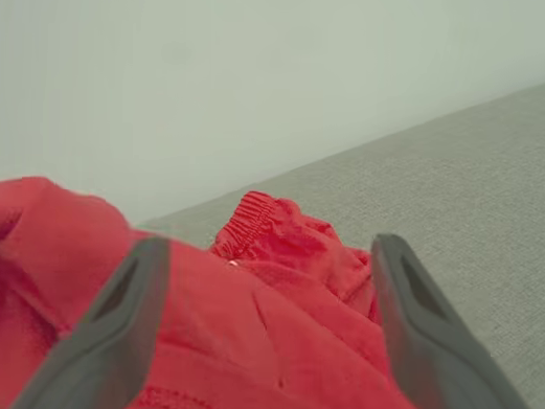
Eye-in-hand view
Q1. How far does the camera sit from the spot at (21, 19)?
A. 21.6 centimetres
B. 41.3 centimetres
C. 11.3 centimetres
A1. B

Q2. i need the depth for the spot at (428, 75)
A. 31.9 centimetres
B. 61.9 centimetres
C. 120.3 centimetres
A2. B

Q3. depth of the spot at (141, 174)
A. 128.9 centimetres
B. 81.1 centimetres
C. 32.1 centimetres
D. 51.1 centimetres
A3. D

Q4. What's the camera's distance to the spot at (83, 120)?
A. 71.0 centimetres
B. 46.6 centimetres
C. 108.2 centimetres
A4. B

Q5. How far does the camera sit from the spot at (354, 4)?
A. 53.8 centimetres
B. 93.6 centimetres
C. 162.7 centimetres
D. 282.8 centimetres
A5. A

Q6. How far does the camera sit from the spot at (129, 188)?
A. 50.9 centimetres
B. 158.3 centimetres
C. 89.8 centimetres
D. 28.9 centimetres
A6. A

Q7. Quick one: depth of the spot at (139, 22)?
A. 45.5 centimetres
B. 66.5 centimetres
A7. A

